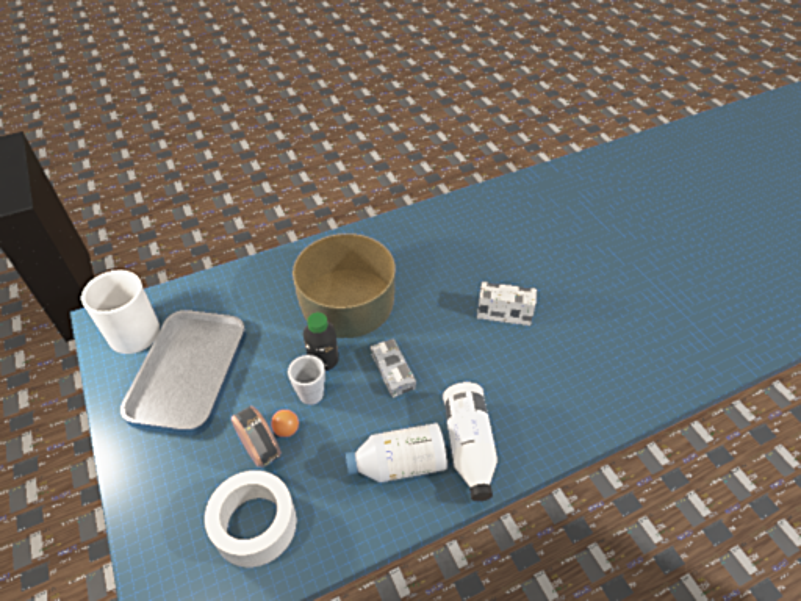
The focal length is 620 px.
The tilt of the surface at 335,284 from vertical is 90°.
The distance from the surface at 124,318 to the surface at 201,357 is 13.3 cm.
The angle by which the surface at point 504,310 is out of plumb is 0°.
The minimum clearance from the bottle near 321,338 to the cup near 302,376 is 1.8 cm.
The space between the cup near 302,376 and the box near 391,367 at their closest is 9.2 cm.
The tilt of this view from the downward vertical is 41°.
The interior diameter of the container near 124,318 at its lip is 8.4 cm.
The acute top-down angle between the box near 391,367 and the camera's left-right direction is 67°.
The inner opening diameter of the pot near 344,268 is 16.6 cm.
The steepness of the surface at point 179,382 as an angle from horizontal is 0°.
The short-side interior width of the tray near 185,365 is 13.0 cm.
